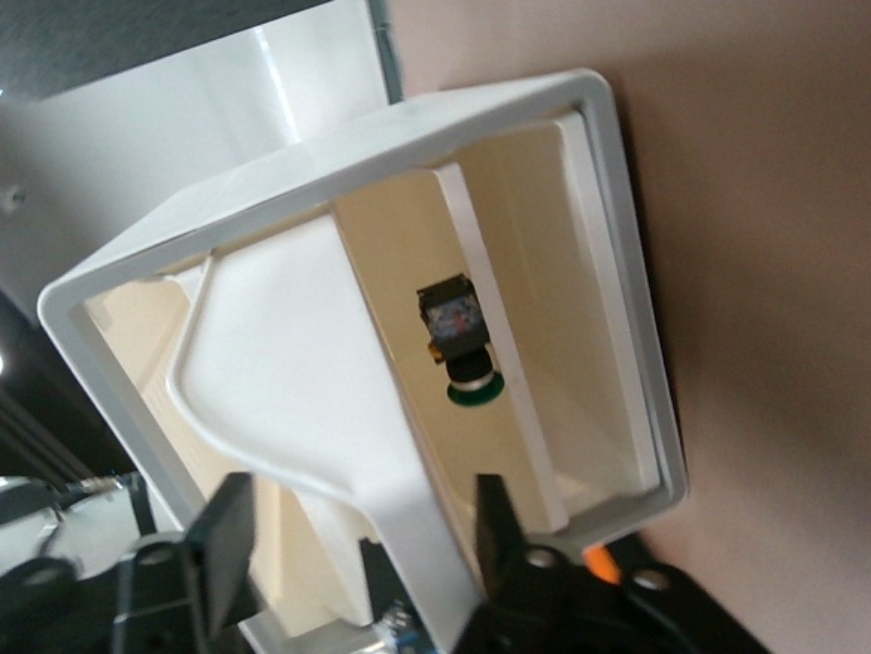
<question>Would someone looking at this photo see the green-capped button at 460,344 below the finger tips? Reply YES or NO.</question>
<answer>NO.</answer>
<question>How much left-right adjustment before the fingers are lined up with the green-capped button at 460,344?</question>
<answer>0.048 metres to the right.</answer>
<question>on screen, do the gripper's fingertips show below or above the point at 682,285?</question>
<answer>Below.</answer>
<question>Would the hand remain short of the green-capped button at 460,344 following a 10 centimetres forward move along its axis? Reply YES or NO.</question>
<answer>YES.</answer>
